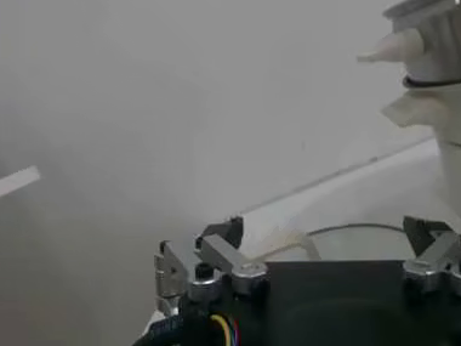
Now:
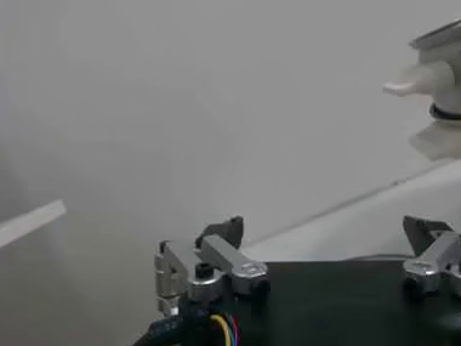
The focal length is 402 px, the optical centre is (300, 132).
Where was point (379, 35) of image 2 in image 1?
[361, 11]
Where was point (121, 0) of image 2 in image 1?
out of view
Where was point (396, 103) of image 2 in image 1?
[376, 80]
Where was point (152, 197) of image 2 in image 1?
[130, 169]
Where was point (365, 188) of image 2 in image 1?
[344, 165]
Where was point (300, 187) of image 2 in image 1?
[279, 162]
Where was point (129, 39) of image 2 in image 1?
[107, 8]
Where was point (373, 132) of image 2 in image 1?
[352, 109]
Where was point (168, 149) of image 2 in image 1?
[146, 122]
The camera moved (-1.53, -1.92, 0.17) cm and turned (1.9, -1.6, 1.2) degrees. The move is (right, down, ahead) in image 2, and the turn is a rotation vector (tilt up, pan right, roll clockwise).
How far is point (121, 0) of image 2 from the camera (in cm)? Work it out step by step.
Same point in image 1: out of view, so can't triangulate
Depth ≈ 62.9 cm
